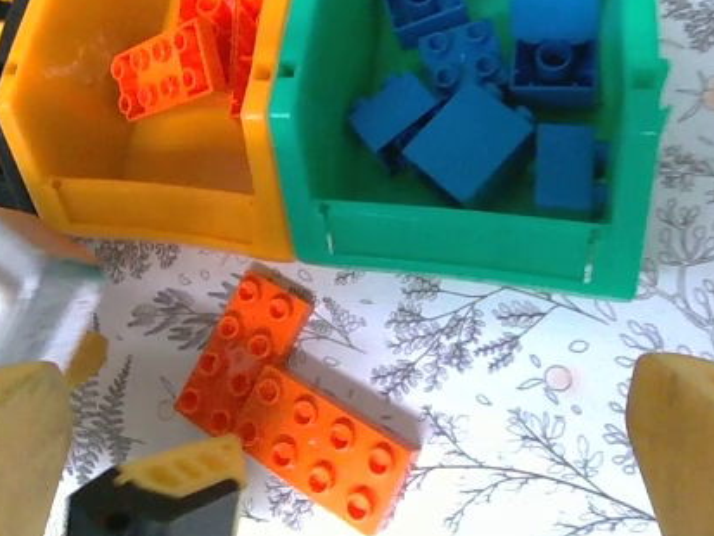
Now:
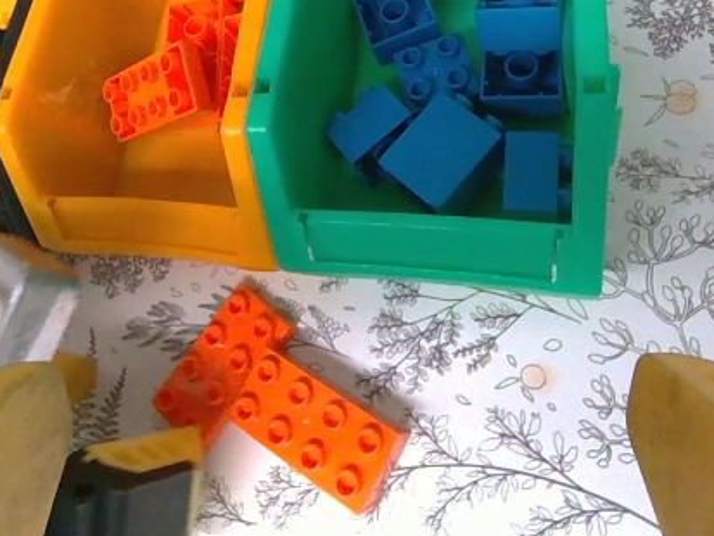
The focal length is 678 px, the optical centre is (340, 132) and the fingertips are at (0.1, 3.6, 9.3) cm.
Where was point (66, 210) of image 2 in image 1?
[72, 192]
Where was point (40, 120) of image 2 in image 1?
[46, 96]
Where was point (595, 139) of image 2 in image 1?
[640, 136]
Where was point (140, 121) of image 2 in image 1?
[151, 101]
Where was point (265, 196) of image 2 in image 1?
[285, 184]
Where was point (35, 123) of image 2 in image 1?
[40, 100]
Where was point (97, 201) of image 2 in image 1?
[105, 184]
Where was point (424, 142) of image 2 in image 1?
[452, 133]
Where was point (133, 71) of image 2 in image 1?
[145, 48]
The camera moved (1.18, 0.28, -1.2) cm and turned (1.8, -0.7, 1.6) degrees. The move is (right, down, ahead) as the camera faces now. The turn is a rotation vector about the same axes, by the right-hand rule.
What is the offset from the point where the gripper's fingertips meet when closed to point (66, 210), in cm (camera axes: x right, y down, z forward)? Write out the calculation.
Same point in image 1: (72, 192)
Lens distortion: small
With the camera's turn undone = (72, 192) rotated by (-1.8, 0.7, -1.6) degrees = (83, 221)
Shift in x = 83 − 66 = 17 px
Pixels from centre = 83 − 340 = -257 px
Depth = (focal length × move right − pixels from centre × move ahead) ÷ shift = (678 × 1.18 − (-257) × (-1.2)) ÷ 17 = (800.04 − 308.4) ÷ 17 = 491.64 ÷ 17 = 28.9 cm
Right of the camera = (x − centre x) × depth ÷ focal length = (66 − 340) × 28.9 ÷ 678 = -11.7 cm
Down from the camera = (y − centre y) × depth ÷ focal length = (210 − 132) × 28.9 ÷ 678 = 3.3 cm
Offset = (right, down, depth) − fingertips = (-11.7, 3.3, 28.9) − (0.1, 3.6, 9.3) = (-11.8, -0.3, 19.6) cm
Between the fingers? no
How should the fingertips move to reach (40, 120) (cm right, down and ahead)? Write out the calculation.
Same point in image 1: (46, 96)
Lens distortion: small
With the camera's turn undone = (46, 96) rotated by (-1.8, 0.7, -1.6) degrees = (55, 126)
Shift in x = 55 − 40 = 15 px
Pixels from centre = 55 − 340 = -285 px
Depth = (focal length × move right − pixels from centre × move ahead) ÷ shift = (678 × 1.18 − (-285) × (-1.2)) ÷ 15 = (800.04 − 342) ÷ 15 = 458.04 ÷ 15 = 30.5 cm
Right of the camera = (x − centre x) × depth ÷ focal length = (40 − 340) × 30.5 ÷ 678 = -13.5 cm
Down from the camera = (y − centre y) × depth ÷ focal length = (120 − 132) × 30.5 ÷ 678 = -0.5 cm
Offset = (right, down, depth) − fingertips = (-13.5, -0.5, 30.5) − (0.1, 3.6, 9.3) = (-13.6, -4.1, 21.2) cm
Between the fingers? no
